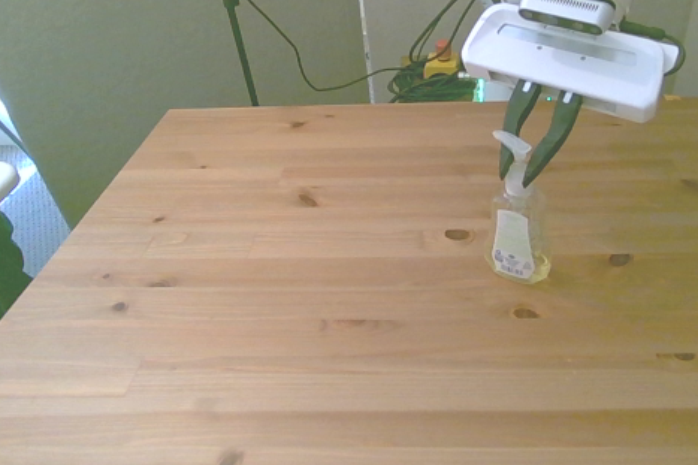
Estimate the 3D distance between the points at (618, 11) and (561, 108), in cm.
11.2
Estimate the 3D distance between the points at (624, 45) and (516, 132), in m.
0.132
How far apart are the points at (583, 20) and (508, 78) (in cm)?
9.5
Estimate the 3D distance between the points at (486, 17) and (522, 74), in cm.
7.7
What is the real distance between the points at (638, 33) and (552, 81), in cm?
10.0
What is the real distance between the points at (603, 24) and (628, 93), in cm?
8.1
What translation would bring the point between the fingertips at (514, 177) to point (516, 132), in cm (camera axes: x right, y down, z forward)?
0.2, -4.3, 0.6
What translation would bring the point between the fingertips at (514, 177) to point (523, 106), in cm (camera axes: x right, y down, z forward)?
1.1, -6.8, 1.4
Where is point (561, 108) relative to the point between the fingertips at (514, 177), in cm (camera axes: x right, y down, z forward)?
4.5, -6.6, 0.3
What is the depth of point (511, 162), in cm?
56.2
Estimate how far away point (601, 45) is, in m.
0.570
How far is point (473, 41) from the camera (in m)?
0.607
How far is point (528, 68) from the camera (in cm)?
57.9
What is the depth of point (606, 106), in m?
0.572
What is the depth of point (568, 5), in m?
0.574
